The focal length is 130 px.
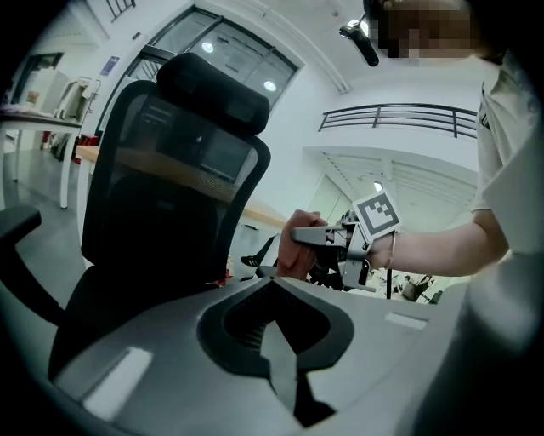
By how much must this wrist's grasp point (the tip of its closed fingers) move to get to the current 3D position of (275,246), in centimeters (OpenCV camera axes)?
(1.8, 11.1, 60.2)

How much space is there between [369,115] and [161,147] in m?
3.50

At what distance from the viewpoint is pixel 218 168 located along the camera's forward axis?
348mm

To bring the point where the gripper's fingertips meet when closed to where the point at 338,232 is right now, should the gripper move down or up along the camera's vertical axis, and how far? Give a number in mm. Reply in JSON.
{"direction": "up", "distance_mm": 29}

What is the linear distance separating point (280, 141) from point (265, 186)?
1118 millimetres

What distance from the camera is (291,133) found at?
280.9cm

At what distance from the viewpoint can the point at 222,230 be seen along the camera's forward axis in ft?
1.28

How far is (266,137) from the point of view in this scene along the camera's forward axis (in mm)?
2630

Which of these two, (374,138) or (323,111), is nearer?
(374,138)

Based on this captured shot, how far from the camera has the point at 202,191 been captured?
0.34 metres

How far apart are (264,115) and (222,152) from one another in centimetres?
17.3

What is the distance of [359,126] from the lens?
208.8 cm

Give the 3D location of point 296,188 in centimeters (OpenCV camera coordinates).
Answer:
(69.7, -79.6, 350.2)

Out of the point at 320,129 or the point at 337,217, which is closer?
the point at 320,129

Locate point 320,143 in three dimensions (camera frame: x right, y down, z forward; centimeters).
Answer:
(116.2, -172.4, 267.0)

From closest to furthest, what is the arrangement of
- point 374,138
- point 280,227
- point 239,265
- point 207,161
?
point 207,161, point 280,227, point 239,265, point 374,138

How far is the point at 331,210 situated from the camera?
15.934ft

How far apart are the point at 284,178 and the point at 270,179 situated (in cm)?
38.6

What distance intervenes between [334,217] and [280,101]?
453.3cm

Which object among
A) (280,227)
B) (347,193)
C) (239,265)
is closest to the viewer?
(280,227)

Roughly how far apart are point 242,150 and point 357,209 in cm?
36.0

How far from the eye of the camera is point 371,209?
166 mm

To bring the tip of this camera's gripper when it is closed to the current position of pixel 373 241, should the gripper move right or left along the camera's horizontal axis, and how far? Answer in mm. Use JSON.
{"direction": "right", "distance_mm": 144}

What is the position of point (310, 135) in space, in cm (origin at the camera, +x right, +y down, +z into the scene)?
(105.0, -216.4, 302.1)

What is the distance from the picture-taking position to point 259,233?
2.65 m

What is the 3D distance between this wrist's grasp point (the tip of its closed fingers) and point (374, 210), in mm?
168
